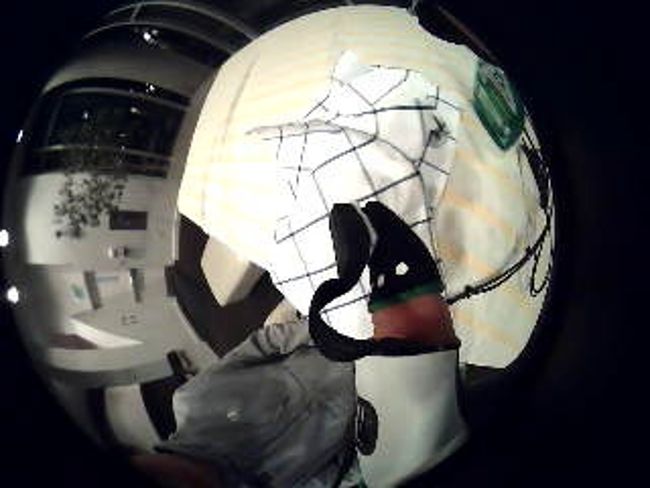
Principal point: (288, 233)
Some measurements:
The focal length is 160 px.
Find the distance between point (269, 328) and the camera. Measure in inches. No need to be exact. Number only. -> 18
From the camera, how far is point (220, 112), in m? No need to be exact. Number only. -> 0.48
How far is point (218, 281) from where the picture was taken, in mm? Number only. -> 1026
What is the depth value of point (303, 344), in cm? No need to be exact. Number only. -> 39
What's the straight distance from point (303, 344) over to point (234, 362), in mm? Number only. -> 202
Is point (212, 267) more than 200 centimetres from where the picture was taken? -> No
